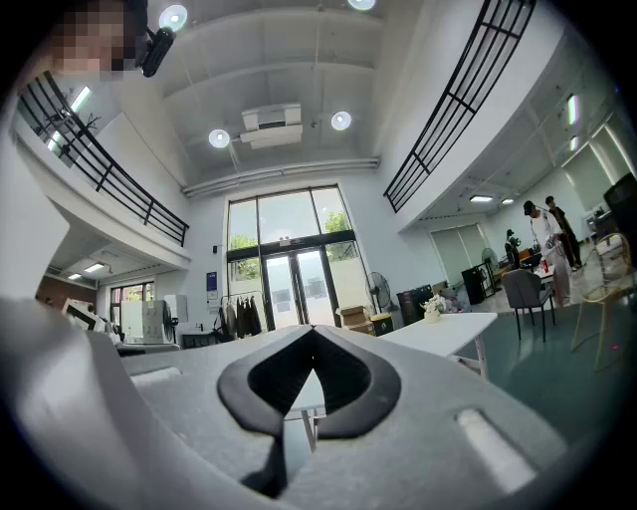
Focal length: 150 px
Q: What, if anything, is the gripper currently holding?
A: The gripper does not appear to be holding anything.
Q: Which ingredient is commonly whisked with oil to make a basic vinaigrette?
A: Vinegar
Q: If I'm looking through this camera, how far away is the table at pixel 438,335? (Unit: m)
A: 0.60
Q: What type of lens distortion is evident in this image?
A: Wide-angle fisheye distortion
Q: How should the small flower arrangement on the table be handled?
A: Gently, from its base, avoiding the petals
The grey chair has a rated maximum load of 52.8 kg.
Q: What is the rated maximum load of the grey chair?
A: 52.8 kg
